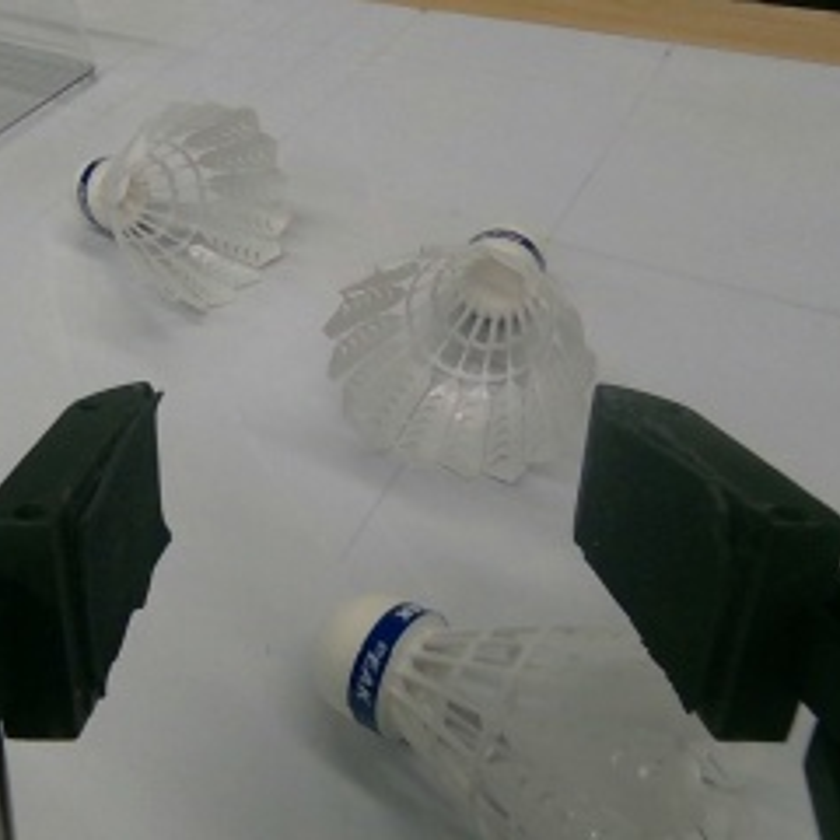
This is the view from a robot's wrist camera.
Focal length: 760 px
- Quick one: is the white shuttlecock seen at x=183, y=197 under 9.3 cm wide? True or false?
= True
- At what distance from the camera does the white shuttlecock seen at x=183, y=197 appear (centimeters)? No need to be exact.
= 27
